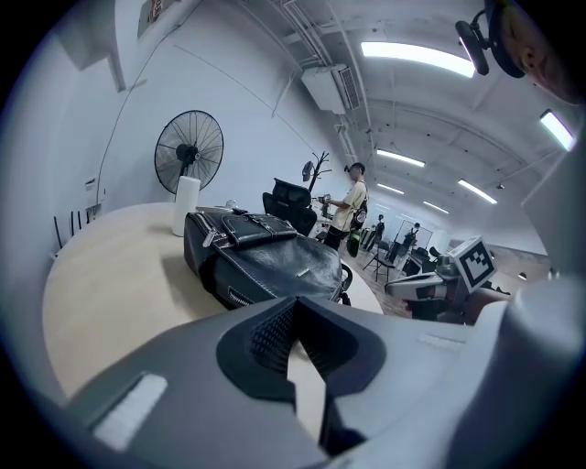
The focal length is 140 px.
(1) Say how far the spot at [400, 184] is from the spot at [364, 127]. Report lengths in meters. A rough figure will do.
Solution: 2.5 m
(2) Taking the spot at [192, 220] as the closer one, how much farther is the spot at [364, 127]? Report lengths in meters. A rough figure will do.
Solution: 2.3 m
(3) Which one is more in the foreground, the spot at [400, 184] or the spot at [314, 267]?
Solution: The spot at [314, 267]
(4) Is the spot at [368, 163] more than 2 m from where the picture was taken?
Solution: Yes
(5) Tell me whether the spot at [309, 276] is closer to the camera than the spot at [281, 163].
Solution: Yes
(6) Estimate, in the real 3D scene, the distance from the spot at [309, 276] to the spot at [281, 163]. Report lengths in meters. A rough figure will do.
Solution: 2.3 m
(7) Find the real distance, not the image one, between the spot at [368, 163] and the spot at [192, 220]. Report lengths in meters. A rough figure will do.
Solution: 5.0 m
